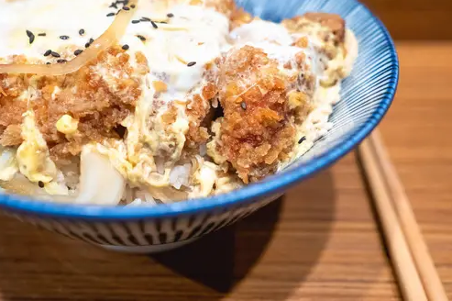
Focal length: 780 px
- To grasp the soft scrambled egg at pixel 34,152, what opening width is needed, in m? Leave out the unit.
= 0.011
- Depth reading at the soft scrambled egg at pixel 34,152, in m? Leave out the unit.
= 0.260
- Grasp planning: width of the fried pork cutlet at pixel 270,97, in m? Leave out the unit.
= 0.033
